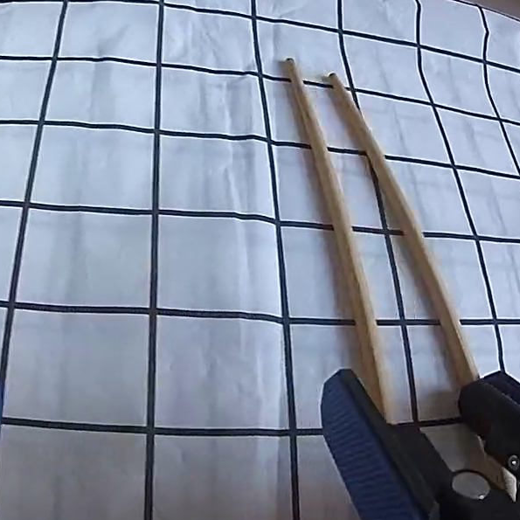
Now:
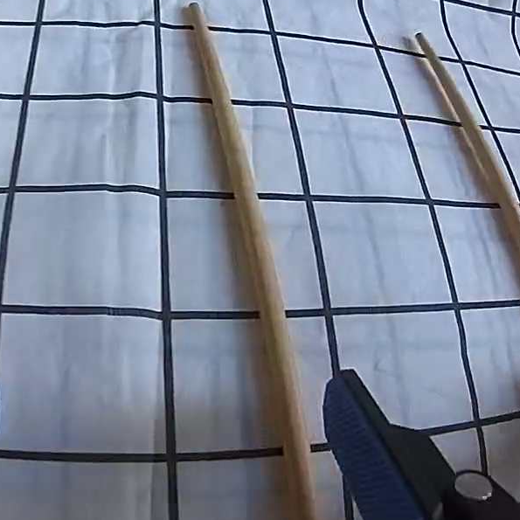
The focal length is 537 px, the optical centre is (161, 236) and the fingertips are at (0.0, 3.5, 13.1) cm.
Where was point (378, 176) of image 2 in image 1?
[438, 216]
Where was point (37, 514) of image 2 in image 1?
[189, 478]
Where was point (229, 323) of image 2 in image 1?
[332, 328]
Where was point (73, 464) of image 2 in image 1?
[219, 438]
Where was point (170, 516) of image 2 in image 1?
[292, 480]
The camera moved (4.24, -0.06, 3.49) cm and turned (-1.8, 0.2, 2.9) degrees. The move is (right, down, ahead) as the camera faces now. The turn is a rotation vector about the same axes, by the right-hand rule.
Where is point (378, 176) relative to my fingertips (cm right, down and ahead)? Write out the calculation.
In image 1: (438, 216)
Lens distortion: too large to triangulate
Estimated depth ≈ 17.6 cm
Right of the camera ≈ 7.6 cm
Down from the camera ≈ -2.1 cm
From the fingertips = (right, down, depth) - fingertips = (7.6, -2.1, 17.6) - (0.0, 3.5, 13.1) = (7.6, -5.6, 4.5) cm
Would the fingertips close on that exact spot? no
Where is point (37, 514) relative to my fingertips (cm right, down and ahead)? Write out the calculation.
In image 1: (189, 478)
Lens distortion: too large to triangulate
Estimated depth ≈ 11.8 cm
Right of the camera ≈ -3.1 cm
Down from the camera ≈ 6.9 cm
From the fingertips = (right, down, depth) - fingertips = (-3.1, 6.9, 11.8) - (0.0, 3.5, 13.1) = (-3.1, 3.4, -1.3) cm
Would the fingertips close on that exact spot? no
